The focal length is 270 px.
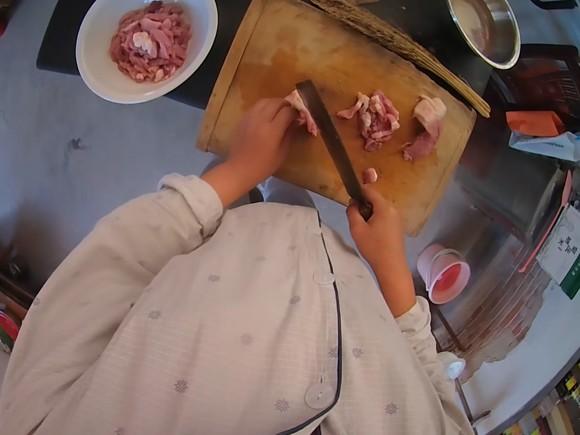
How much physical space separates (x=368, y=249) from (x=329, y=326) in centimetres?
18.6

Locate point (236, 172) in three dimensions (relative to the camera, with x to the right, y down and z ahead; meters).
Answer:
(-0.070, -0.060, 0.345)

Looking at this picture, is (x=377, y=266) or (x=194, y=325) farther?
(x=377, y=266)

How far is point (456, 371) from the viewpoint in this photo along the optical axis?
1.39 meters

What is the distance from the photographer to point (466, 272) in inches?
58.53

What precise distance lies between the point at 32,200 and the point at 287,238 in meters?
1.77

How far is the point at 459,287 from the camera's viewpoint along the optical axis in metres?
1.51

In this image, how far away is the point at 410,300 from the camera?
0.33 metres

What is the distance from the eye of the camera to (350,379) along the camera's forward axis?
0.15 m

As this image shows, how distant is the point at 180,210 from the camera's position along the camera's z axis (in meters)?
0.30

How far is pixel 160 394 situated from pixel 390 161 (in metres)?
0.48

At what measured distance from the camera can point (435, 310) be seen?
167.9 cm

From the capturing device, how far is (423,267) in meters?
1.69

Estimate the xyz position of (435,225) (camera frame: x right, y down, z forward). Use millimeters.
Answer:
(1015, 41, 1664)

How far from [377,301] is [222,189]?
0.780 feet

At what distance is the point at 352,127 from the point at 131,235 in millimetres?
370

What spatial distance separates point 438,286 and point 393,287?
1565 mm

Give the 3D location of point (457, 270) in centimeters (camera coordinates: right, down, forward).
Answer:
(122.0, 35.1, 163.2)

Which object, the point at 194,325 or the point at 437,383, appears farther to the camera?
the point at 437,383

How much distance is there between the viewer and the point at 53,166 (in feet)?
3.59
